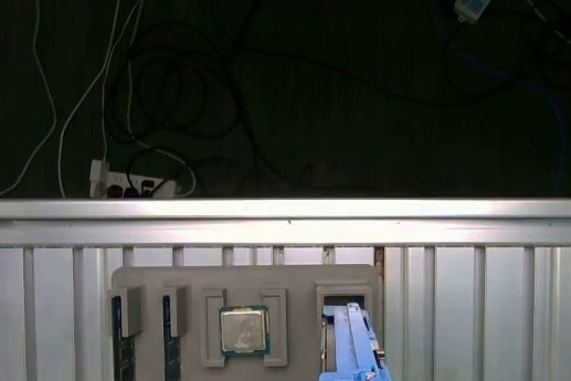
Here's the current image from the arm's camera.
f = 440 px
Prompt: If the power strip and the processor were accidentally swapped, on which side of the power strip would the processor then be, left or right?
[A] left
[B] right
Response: A

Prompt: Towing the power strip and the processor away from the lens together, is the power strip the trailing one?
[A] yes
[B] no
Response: B

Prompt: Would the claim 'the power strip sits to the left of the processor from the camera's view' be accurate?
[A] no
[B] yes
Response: B

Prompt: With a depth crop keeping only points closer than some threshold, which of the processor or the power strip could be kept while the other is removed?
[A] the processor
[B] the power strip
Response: A

